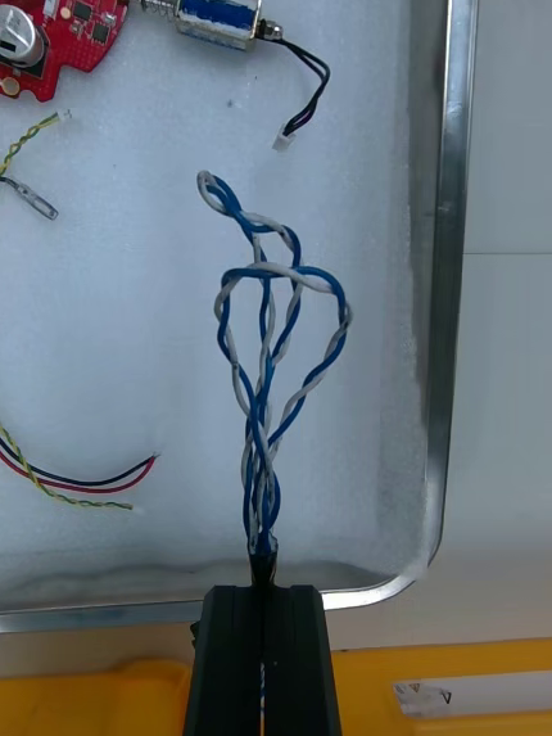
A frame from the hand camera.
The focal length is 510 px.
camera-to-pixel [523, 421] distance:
10 inches
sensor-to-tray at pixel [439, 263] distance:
8 inches
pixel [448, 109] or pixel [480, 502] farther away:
pixel [480, 502]
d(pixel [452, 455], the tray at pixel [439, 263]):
4 inches
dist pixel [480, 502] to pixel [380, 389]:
4 inches
